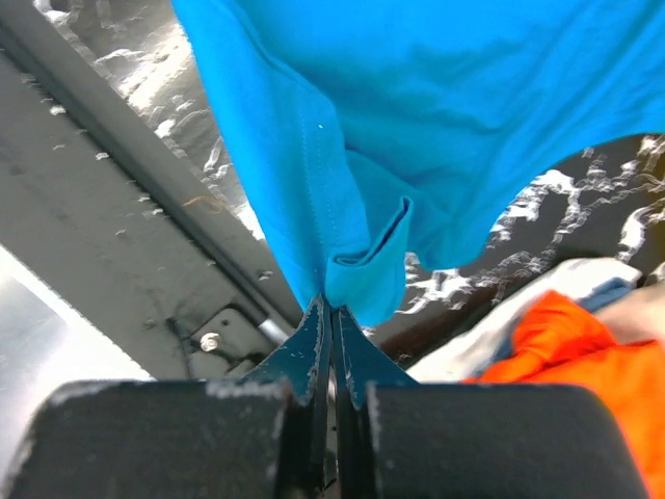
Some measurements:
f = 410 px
The camera is separated from pixel 9,251 by 32.6 cm.
Of pixel 482,351 and pixel 419,210, the lower depth value goes to pixel 419,210.
From the camera's viewpoint, the farther of pixel 534,52 and pixel 53,372 is pixel 53,372.
In this image, the depth of pixel 592,364 is roughly 27.8 cm.
The direct distance between pixel 192,351 and pixel 53,372 works out to 13.1 cm.
Pixel 192,351 sits 34.9 cm from the camera.
The straight-line distance between pixel 482,351 and pixel 592,364 is 8.6 cm.
